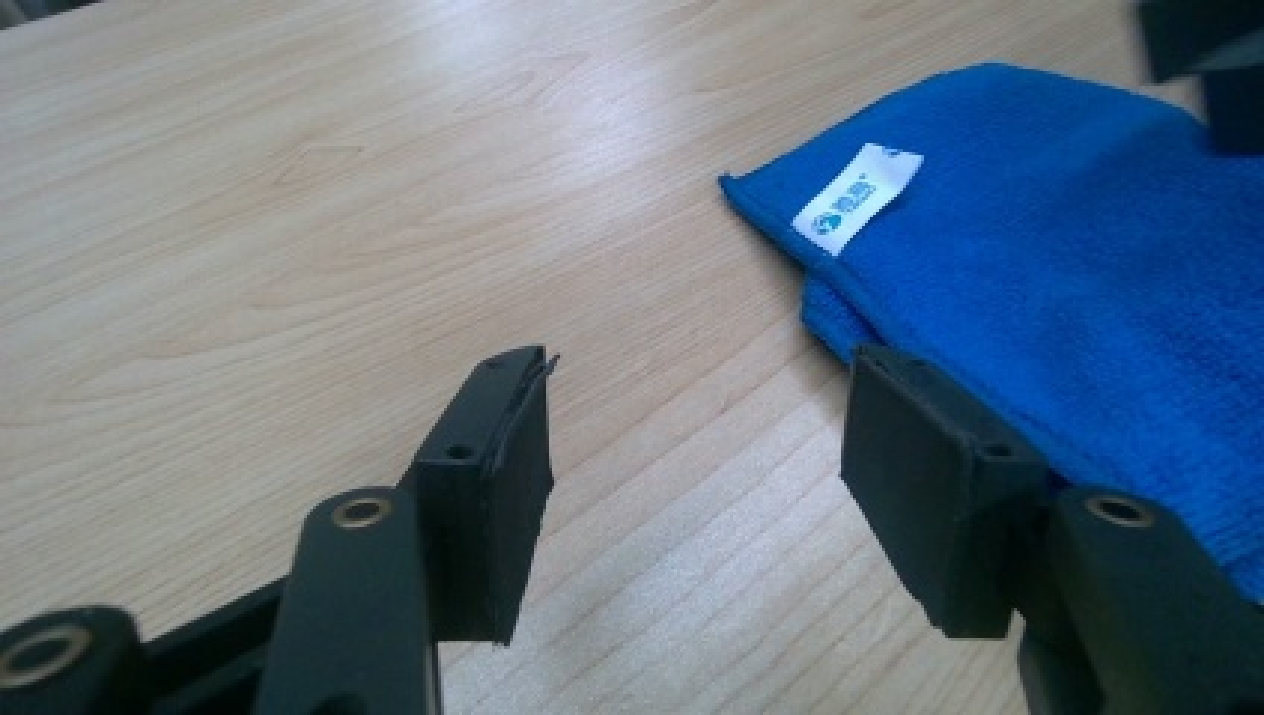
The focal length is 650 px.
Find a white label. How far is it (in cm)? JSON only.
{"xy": [874, 177], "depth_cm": 18.9}
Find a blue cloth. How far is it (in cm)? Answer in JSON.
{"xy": [1056, 266], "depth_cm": 15.1}
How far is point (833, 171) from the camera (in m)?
0.200
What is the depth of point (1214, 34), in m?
0.131
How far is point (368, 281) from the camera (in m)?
0.194
